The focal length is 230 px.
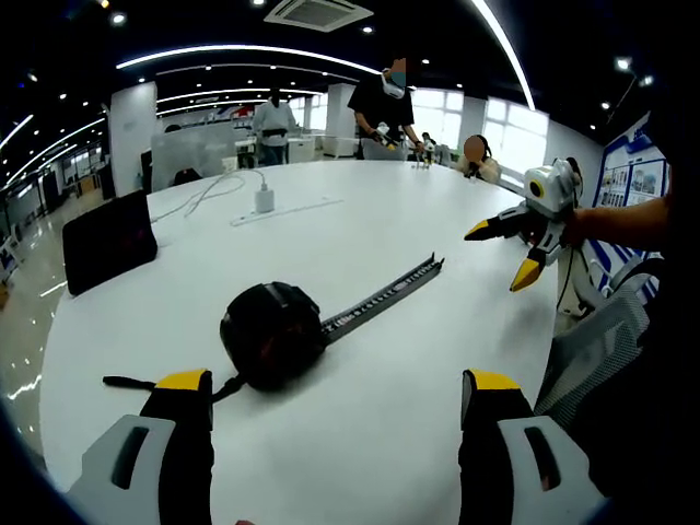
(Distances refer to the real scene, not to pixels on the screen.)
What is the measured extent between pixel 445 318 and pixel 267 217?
1.427 ft

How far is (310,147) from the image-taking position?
379.5 cm

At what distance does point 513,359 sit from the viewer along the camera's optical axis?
22.4 centimetres

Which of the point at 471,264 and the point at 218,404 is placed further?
the point at 471,264

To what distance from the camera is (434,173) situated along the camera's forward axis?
1.403 m

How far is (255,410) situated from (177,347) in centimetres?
12.8

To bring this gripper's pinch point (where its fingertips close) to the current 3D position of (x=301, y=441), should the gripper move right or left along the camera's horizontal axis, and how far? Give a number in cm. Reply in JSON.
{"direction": "left", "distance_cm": 4.1}

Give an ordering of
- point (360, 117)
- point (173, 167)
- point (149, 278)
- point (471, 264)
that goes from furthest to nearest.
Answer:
point (360, 117)
point (173, 167)
point (471, 264)
point (149, 278)

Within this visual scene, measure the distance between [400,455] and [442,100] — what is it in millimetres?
6662

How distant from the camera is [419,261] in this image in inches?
15.82

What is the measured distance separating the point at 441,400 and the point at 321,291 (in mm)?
208

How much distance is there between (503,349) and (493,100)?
19.852ft

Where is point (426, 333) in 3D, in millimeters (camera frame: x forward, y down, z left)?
(265, 81, -100)

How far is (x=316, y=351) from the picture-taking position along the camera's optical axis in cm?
20.9

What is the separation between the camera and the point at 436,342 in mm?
252

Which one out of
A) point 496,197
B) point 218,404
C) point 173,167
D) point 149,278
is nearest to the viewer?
point 218,404

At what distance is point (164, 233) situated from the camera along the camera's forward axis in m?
0.431

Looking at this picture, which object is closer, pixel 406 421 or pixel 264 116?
pixel 406 421

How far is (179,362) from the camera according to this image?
195 mm

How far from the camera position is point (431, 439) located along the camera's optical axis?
157mm

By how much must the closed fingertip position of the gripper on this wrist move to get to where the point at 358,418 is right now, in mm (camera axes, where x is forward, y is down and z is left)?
(62, 78, -9)

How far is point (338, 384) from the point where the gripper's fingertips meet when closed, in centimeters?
10.7

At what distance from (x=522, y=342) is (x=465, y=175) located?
166.9 cm

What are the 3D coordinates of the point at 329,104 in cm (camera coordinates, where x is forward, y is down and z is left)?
(535.9, -460.0, 41.7)

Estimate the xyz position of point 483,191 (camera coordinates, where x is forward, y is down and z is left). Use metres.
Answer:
(1.156, -0.454, -0.837)

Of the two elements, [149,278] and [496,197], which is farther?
[496,197]

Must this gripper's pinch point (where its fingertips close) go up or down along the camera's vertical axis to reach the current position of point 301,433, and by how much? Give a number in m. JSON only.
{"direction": "down", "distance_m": 0.086}
